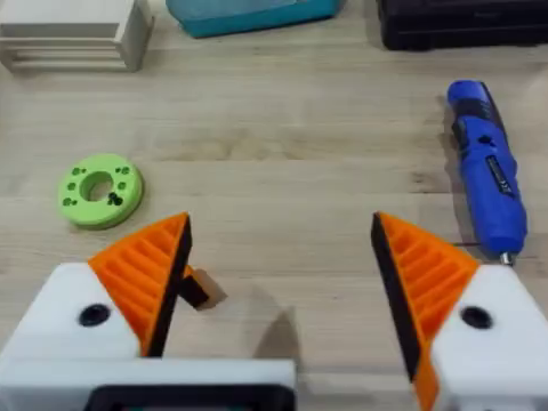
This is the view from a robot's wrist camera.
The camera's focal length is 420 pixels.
How far off is the point at column 460, row 17 from whoever took this picture (cm)? Round it. Say it as you would aloud. Answer: forty-nine centimetres
Estimate the extra distance from the camera to the point at column 354, row 88 compared with the blue screwdriver at column 488, row 169. [cm] Round it. Say it as you would aloud. Answer: eleven centimetres
Give me the depth of the point at column 276, row 69. [cm] Round it. Say it as you would aloud. Answer: fifty-four centimetres
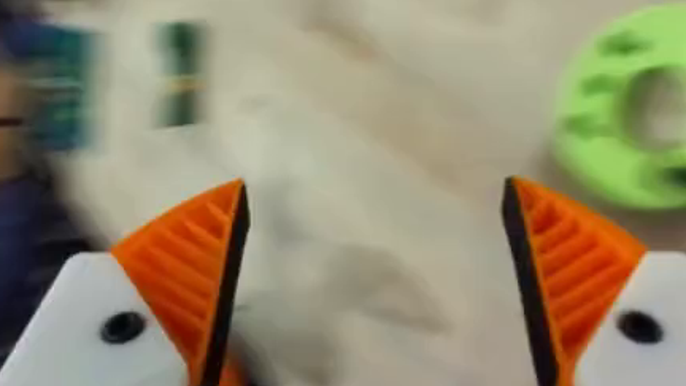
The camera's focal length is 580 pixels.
How far off is the point at column 356, row 351 from whoever took this picture (cm)? Round it. Say it as you would aloud. Answer: forty-three centimetres
Estimate the extra distance from the camera to the point at column 96, row 212 compared with the point at column 310, row 46. [cm] Round it. Say it as you would aloud. Answer: thirty-four centimetres
Give me the depth of the point at column 434, row 86. [cm] Round it. Say it as you would aloud. Answer: thirty-six centimetres
